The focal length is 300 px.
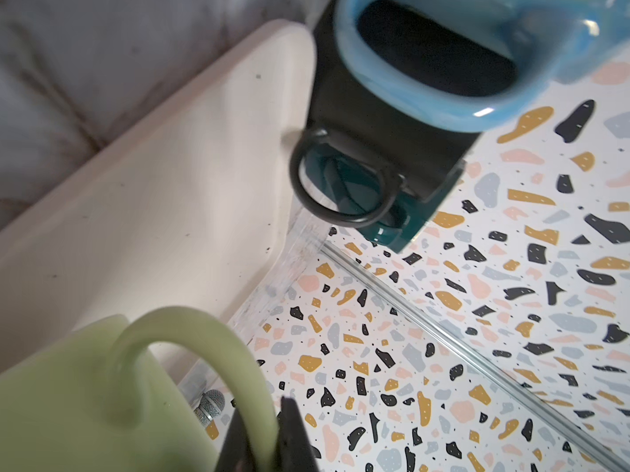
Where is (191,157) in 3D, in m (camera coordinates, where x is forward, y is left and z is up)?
(0.127, 0.056, 0.033)

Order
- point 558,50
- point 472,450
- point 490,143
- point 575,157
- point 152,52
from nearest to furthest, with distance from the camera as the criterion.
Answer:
point 152,52 → point 558,50 → point 575,157 → point 490,143 → point 472,450

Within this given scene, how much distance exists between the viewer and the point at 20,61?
61 millimetres

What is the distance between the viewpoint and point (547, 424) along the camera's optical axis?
85.7 centimetres

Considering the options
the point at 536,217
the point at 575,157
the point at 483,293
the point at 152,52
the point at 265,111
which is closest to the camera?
the point at 152,52

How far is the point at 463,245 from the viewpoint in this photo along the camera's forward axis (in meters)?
0.63

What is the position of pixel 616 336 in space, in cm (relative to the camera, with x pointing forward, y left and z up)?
(58.3, -50.3, -16.1)

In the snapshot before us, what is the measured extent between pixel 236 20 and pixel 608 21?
121 mm

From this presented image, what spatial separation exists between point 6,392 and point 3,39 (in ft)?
0.23

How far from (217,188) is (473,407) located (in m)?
0.94

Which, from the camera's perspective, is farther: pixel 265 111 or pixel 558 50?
pixel 265 111

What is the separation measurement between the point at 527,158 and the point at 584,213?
10.4 centimetres

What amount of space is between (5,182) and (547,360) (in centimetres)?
91.3

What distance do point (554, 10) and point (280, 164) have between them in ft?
0.49

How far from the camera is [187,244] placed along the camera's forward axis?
0.17m

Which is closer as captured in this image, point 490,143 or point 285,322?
point 490,143

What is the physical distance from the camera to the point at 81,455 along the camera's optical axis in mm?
59

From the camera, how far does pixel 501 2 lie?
119 millimetres

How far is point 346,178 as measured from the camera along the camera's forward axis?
24.1cm

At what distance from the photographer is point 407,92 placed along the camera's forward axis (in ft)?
0.40

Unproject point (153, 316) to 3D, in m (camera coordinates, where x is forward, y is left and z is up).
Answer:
(0.064, 0.038, -0.018)

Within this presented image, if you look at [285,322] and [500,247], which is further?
[285,322]

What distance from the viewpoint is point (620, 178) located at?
42.0cm
